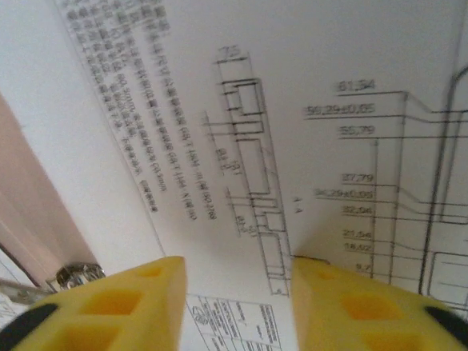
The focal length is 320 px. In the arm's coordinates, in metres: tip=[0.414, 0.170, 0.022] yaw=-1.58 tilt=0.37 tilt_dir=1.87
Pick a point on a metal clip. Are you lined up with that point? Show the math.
Metal clip: at (77, 275)
Going straight down, the gripper lands at: (243, 260)
Offset right in the picture ~ -0.080 m
Offset up in the picture ~ -0.043 m
Picture right, in the arm's axes = (cos(yaw), sin(yaw)) = (cos(-1.58), sin(-1.58)) = (-0.009, -1.000)
Picture up, in the arm's axes = (-sin(yaw), cos(yaw)) = (1.000, -0.009)
Move = offset right * picture right + offset up * picture up = -0.080 * (-0.009, -1.000) + (-0.043) * (1.000, -0.009) = (-0.042, 0.080) m
New position = tip + move = (0.414, 0.170) + (-0.042, 0.080) = (0.372, 0.250) m
Length of the move = sqrt((-0.042)**2 + 0.080**2) = 0.090 m
Lined up (within 0.02 m)? 0.090 >= 0.02, so no
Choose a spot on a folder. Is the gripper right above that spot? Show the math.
Folder: at (8, 174)
Going straight down, the gripper lands at: (243, 260)
Offset right in the picture ~ -0.093 m
Offset up in the picture ~ 0.011 m
Picture right, in the arm's axes = (cos(yaw), sin(yaw)) = (cos(-1.58), sin(-1.58)) = (-0.009, -1.000)
Picture up, in the arm's axes = (-sin(yaw), cos(yaw)) = (1.000, -0.009)
Move = offset right * picture right + offset up * picture up = -0.093 * (-0.009, -1.000) + 0.011 * (1.000, -0.009) = (0.012, 0.093) m
New position = tip + move = (0.414, 0.170) + (0.012, 0.093) = (0.426, 0.263) m
Length of the move = sqrt(0.012**2 + 0.093**2) = 0.094 m
Lined up (within 0.02 m)? 0.094 >= 0.02, so no
